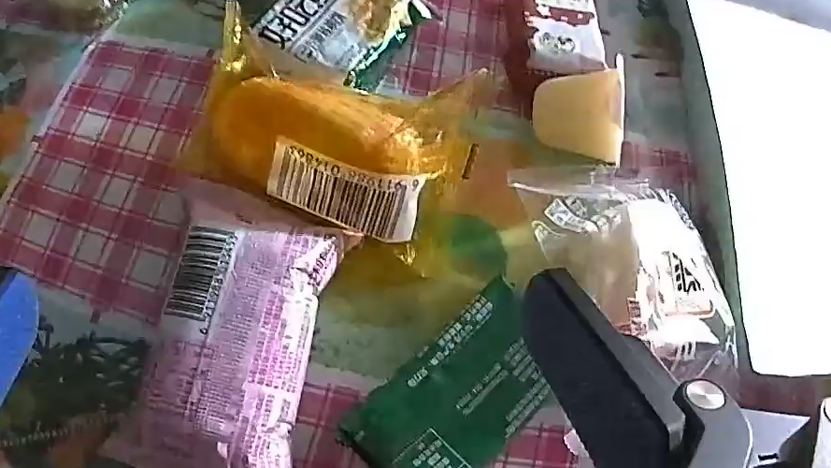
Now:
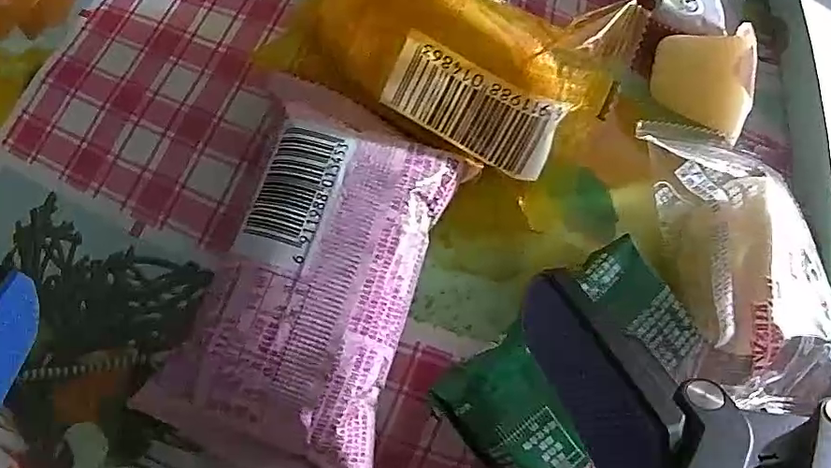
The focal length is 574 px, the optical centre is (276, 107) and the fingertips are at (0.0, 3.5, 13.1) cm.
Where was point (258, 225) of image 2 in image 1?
[172, 307]
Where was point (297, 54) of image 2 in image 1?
[202, 160]
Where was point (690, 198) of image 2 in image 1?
[564, 232]
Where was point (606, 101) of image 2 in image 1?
[468, 162]
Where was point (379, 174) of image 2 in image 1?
[262, 256]
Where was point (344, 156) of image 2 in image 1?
[234, 246]
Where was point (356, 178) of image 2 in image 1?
[244, 262]
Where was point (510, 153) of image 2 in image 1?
[378, 224]
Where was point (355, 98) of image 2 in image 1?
[251, 191]
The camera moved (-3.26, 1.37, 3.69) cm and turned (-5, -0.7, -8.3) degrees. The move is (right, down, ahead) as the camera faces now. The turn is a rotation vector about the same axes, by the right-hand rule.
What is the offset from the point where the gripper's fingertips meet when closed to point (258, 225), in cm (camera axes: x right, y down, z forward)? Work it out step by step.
Same point in image 1: (172, 307)
Lens distortion: small
Corrected for the turn = (172, 307) rotated by (5, 0.7, 8.3) degrees = (158, 236)
Disparity in x = 158 - 258 = -100 px
Pixels from centre = 158 - 276 = -118 px
Depth = (focal length · move right - pixels from centre · move ahead) / disparity = (574 · (-3.26) - (-118) · 3.69) / (-100) = (-1871.24 - (-435.42)) / (-100) = -1435.82 / (-100) = 14.4 cm
Right of the camera = (x - centre x) · depth / focal length = (258 - 276) · 14.4 / 574 = -0.5 cm
Down from the camera = (y - centre y) · depth / focal length = (225 - 107) · 14.4 / 574 = 3.0 cm
Offset = (right, down, depth) - fingertips = (-0.5, 3.0, 14.4) - (0.0, 3.5, 13.1) = (-0.5, -0.5, 1.3) cm
Between the fingers? maybe
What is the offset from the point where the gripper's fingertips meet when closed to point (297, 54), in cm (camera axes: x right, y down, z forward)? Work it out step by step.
Same point in image 1: (202, 160)
Lens distortion: small
Corrected for the turn = (202, 160) rotated by (5, 0.7, 8.3) degrees = (206, 99)
Disparity in x = 206 - 297 = -91 px
Pixels from centre = 206 - 276 = -70 px
Depth = (focal length · move right - pixels from centre · move ahead) / disparity = (574 · (-3.26) - (-70) · 3.69) / (-91) = (-1871.24 - (-258.3)) / (-91) = -1612.94 / (-91) = 17.7 cm
Right of the camera = (x - centre x) · depth / focal length = (297 - 276) · 17.7 / 574 = 0.6 cm
Down from the camera = (y - centre y) · depth / focal length = (54 - 107) · 17.7 / 574 = -1.6 cm
Offset = (right, down, depth) - fingertips = (0.6, -1.6, 17.7) - (0.0, 3.5, 13.1) = (0.6, -5.1, 4.6) cm
Between the fingers? no
